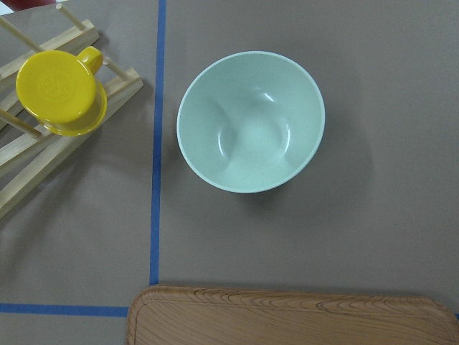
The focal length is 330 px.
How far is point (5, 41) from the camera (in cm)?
47.8
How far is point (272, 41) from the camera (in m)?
0.375
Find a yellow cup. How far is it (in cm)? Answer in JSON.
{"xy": [58, 89], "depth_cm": 30.3}
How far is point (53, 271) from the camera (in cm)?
37.6
